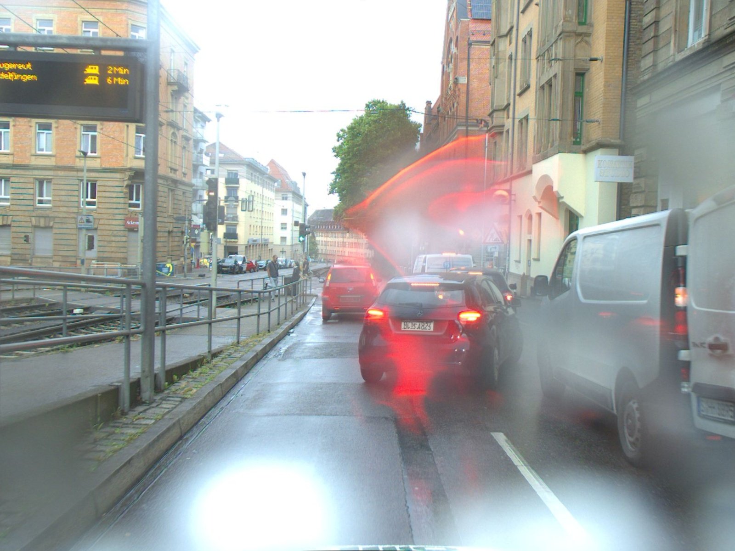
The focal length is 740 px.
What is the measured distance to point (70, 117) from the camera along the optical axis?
697 centimetres

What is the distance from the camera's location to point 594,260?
7.24m

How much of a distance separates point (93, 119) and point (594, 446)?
5.43 m

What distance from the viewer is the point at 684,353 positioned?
16.9 ft

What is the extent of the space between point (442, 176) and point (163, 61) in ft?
221

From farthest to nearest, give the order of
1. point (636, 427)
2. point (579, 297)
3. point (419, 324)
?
point (419, 324), point (579, 297), point (636, 427)

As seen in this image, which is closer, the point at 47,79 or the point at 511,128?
the point at 47,79

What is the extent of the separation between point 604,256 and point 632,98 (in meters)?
16.2

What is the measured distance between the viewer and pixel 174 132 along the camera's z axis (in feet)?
201

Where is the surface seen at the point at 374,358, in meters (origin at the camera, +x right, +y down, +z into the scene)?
(0.09, 0.99, 9.30)

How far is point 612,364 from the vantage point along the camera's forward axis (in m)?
6.50

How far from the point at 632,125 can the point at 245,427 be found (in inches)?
701

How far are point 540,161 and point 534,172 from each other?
82 centimetres

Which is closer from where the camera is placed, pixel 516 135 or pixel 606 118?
pixel 606 118

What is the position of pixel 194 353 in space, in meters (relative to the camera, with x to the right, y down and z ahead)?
(-2.46, 1.05, 10.52)

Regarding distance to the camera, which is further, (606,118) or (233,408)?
(606,118)

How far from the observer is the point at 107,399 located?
20.0 feet

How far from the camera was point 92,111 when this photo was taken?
6.84m

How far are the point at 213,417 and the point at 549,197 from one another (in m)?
20.2

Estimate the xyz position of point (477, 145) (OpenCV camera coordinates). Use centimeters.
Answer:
(880, -994, 5957)

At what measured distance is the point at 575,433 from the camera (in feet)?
23.7

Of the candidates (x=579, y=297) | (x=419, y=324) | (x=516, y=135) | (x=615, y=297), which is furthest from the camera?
(x=516, y=135)

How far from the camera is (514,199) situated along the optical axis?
33.9 metres
